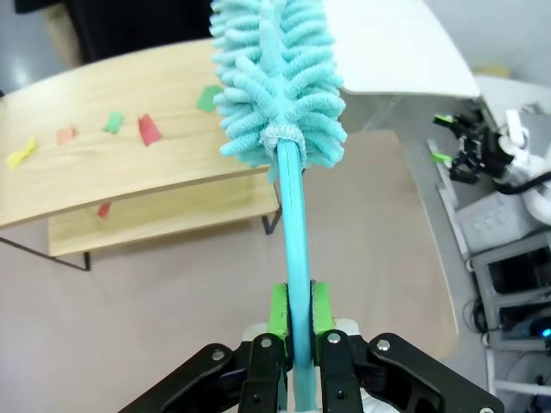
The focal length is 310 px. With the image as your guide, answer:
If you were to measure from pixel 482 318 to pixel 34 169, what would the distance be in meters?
2.172

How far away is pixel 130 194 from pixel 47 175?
10.9 centimetres

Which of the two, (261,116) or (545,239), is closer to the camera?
(261,116)

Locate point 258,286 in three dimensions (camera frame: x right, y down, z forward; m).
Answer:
(-0.041, 0.152, 0.618)

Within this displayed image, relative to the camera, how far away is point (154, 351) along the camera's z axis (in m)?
0.544

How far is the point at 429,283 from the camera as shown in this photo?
68.2cm

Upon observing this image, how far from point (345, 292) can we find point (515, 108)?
5.174ft

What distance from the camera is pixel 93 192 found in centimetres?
28.1

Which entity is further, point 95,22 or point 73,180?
point 95,22

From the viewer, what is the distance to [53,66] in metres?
1.389

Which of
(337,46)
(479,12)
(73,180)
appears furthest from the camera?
(479,12)

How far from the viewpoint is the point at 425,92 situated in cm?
87.4

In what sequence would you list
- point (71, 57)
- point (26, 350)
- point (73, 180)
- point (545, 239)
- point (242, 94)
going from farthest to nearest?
point (545, 239), point (71, 57), point (26, 350), point (73, 180), point (242, 94)

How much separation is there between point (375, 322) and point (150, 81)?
0.621 meters

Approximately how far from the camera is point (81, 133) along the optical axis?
29.7cm

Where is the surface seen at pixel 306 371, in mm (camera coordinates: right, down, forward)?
(12, 69, 124)

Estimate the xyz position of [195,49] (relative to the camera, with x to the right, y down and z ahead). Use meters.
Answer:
(-0.108, -0.208, 0.354)

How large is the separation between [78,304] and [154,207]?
30.7 cm

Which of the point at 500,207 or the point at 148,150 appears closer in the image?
the point at 148,150

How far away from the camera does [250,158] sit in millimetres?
147

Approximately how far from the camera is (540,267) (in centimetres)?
150.5

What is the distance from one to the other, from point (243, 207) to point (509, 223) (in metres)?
1.594

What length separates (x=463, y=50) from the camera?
1.722m
